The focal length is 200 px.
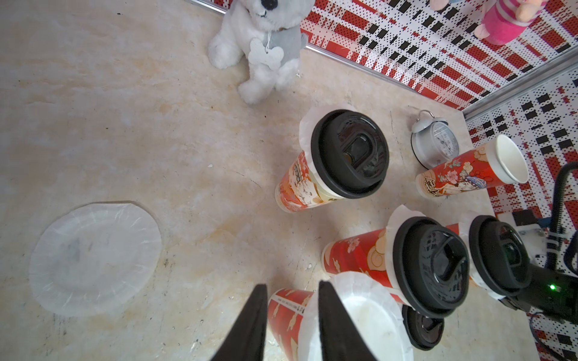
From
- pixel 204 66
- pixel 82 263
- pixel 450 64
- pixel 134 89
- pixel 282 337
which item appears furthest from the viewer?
pixel 450 64

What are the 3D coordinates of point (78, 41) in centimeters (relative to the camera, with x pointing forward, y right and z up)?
(30.2, -31.9, 19.1)

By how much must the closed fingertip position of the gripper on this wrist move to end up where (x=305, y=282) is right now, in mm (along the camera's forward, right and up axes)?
(229, 21, -106)

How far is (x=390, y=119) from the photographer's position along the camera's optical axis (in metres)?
0.543

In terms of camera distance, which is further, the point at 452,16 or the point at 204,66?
the point at 452,16

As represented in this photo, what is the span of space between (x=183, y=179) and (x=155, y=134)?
0.077 metres

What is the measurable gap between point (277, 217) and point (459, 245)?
0.771ft

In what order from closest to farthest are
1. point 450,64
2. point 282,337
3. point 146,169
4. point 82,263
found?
point 282,337, point 82,263, point 146,169, point 450,64

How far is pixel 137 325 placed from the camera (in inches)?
9.25

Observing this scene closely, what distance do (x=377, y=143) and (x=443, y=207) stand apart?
0.446 meters

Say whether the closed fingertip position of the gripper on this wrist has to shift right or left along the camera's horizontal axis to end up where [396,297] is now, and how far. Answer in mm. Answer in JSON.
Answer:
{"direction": "right", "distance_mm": 107}

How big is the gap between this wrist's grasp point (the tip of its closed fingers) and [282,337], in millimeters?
152

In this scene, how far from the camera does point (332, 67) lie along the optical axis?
513mm

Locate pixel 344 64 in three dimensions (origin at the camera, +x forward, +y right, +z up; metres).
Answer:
(0.540, 0.140, 0.284)

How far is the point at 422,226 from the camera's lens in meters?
0.205

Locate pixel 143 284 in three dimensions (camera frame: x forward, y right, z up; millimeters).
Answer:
(244, -179, -120)

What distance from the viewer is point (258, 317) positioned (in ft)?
0.236

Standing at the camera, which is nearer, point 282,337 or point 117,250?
point 282,337

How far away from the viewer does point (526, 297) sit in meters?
0.291

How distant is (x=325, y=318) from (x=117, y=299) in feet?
0.905

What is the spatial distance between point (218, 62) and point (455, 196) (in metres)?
0.651

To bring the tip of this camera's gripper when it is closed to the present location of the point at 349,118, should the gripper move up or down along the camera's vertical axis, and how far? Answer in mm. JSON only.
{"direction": "up", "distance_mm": 105}

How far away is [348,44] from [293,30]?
0.309m

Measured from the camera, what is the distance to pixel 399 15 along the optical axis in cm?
49.0

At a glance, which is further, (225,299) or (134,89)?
(134,89)

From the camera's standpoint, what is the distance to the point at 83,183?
255mm

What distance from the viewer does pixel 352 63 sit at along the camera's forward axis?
55.9cm
